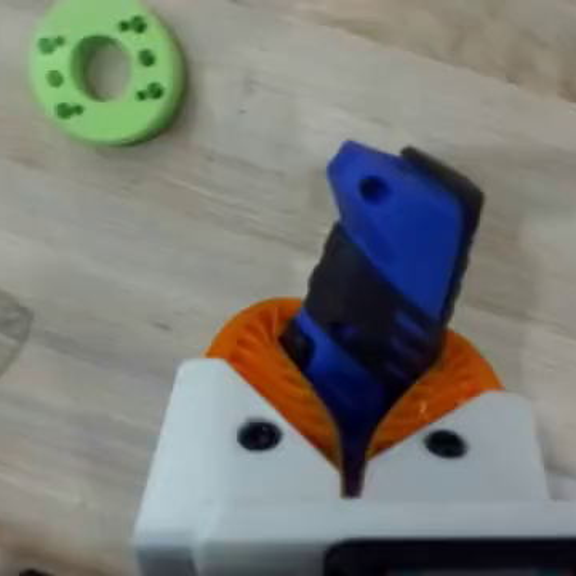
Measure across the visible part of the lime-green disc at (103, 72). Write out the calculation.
Real size ≈ 9.1 cm
Endpoints: (31, 72), (183, 72)
Apparent size = 183 − 31 = 152 px
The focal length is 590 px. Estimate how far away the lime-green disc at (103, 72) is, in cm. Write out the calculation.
Distance from the camera = focal length × real size / apparent size = 590 × 9.1 / 152 = 35.3 cm
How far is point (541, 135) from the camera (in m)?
0.36
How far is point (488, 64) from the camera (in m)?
0.36
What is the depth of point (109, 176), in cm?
37.7
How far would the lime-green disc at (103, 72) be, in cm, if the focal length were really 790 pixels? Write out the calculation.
Distance from the camera = focal length × real size / apparent size = 790 × 9.1 / 152 = 47.3 cm
